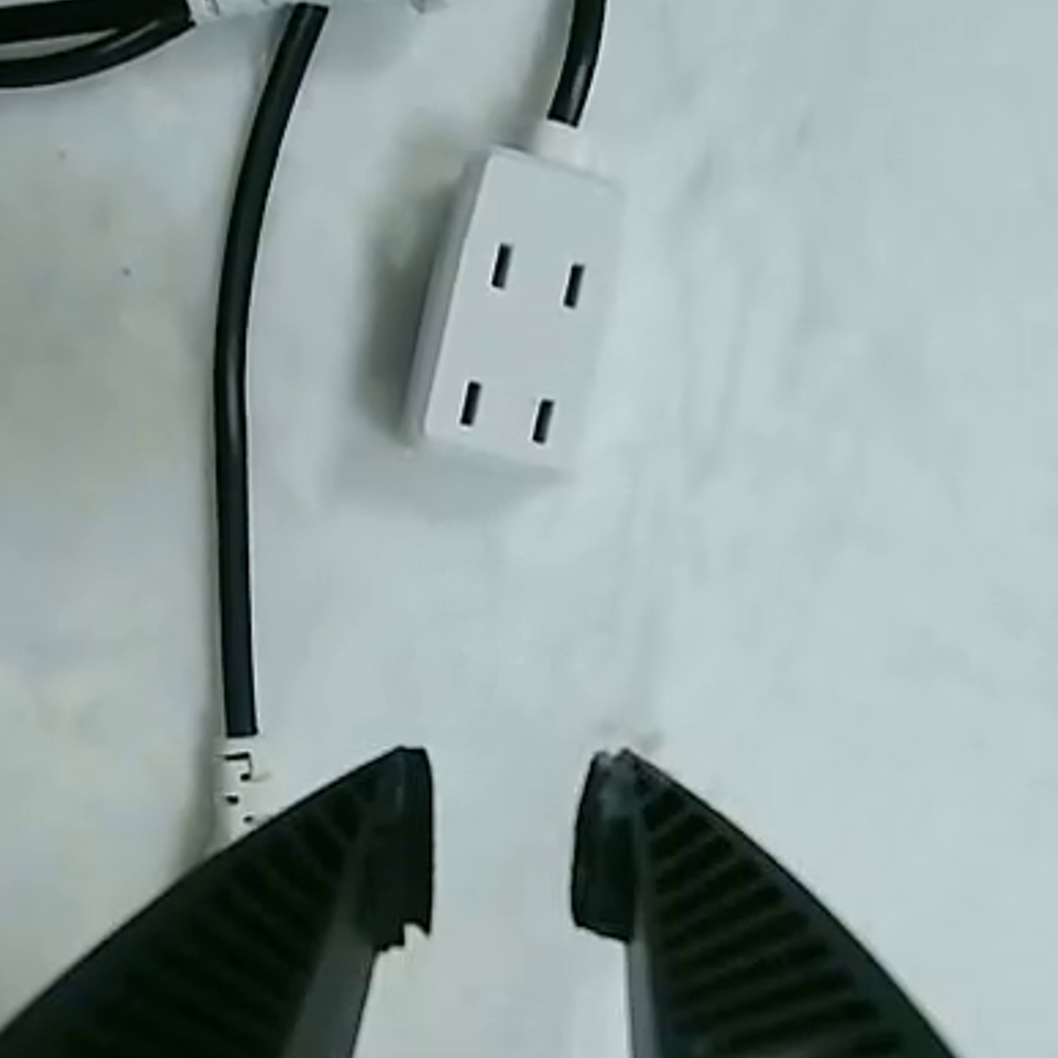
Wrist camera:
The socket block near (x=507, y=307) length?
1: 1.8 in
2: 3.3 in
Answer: 1: 1.8 in
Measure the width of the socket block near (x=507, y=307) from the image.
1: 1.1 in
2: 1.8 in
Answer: 1: 1.1 in
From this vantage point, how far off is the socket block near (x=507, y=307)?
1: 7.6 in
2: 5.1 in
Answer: 1: 7.6 in
